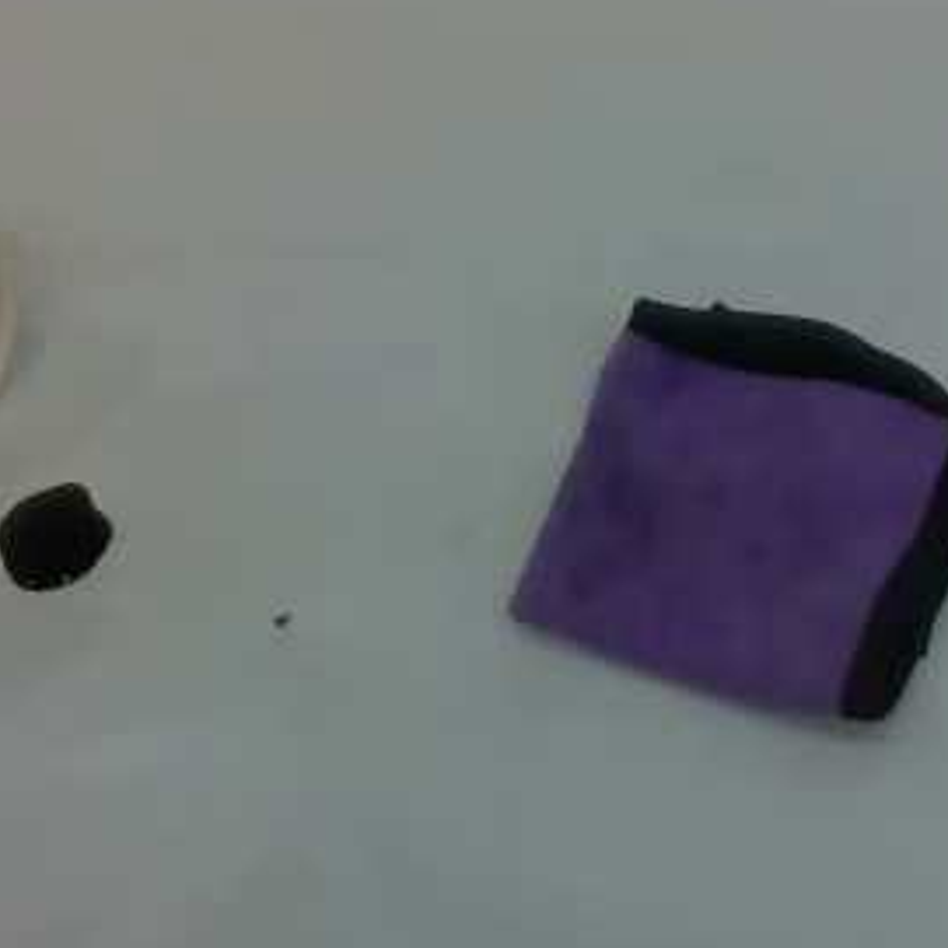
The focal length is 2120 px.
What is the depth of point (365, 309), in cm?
65.0
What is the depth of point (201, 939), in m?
0.540
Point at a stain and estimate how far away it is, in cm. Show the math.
Location: (50, 540)
Endpoints: (5, 561), (99, 515)
Apparent size = √((99 - 5)² + (561 - 515)²) = 105 px
Actual size ≈ 2.9 cm
Depth = focal length × actual size / apparent size = 2120 × 2.9 / 105 = 58.6 cm
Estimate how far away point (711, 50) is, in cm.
70.0
